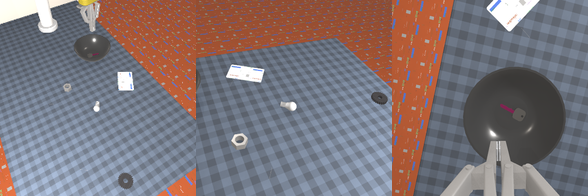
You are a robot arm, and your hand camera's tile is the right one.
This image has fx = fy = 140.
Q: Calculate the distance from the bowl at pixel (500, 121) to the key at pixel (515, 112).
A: approx. 3.0 centimetres
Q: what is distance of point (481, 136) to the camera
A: approx. 22.3 centimetres
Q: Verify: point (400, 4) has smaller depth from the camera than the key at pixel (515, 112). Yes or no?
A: no
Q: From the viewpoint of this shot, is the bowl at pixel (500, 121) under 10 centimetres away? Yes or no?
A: no
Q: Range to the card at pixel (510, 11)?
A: approx. 23.1 centimetres
